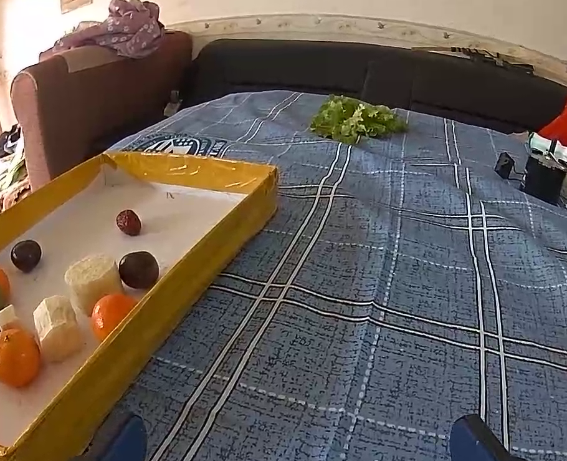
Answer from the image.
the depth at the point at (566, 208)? 403 mm
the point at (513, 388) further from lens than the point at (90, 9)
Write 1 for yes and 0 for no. 0
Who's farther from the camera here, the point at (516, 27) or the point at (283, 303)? The point at (516, 27)
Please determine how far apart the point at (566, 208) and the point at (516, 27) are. 1439 mm
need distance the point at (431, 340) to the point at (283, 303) 99 mm
